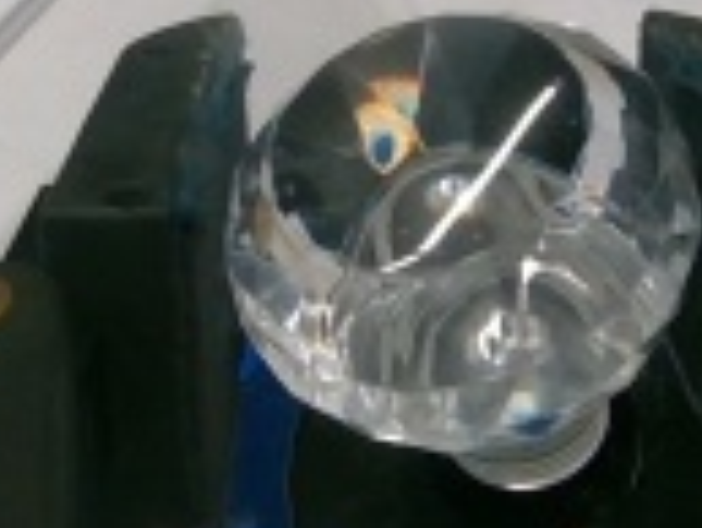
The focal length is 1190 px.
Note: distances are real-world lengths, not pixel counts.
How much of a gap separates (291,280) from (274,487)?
16.3 centimetres

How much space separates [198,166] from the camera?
0.084 metres

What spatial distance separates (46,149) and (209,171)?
148 mm

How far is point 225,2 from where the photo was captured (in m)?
0.251

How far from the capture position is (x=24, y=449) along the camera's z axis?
6.3 centimetres

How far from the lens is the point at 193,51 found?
9.7 centimetres

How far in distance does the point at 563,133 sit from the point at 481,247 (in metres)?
0.010

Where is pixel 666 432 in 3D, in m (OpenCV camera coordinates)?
(0.028, 0.015, 0.105)

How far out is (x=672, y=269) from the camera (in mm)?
83

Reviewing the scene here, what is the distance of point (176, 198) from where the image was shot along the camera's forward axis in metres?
0.079

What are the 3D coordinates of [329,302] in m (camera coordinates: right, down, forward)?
(-0.001, 0.003, 0.082)

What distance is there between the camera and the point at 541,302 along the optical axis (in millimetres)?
80

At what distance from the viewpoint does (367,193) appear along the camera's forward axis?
83 mm
